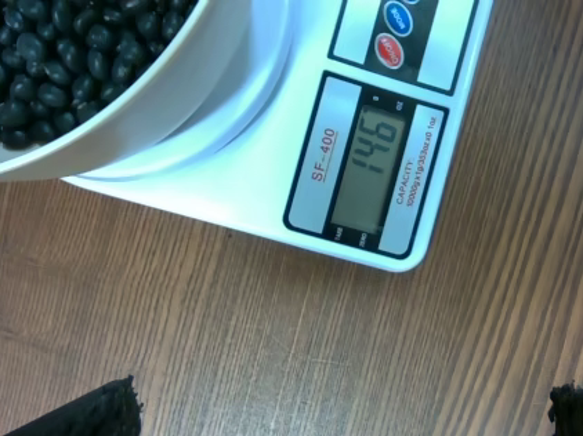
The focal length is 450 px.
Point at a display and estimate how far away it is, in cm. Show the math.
Location: (370, 166)
Edges: (355, 228), (385, 112)
Size in the image = sqrt((385 - 355)**2 + (228 - 112)**2) = 120 px
Real size ~ 5.0 cm
Distance from the camera = focal length * real size / size in the image = 450 * 5.0 / 120 = 18.8 cm
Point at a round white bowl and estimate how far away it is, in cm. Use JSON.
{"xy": [137, 122], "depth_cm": 11.5}
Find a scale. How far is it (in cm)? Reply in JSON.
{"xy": [306, 163], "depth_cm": 18.6}
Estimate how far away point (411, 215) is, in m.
0.190
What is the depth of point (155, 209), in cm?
20.8
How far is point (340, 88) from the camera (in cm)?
18.5
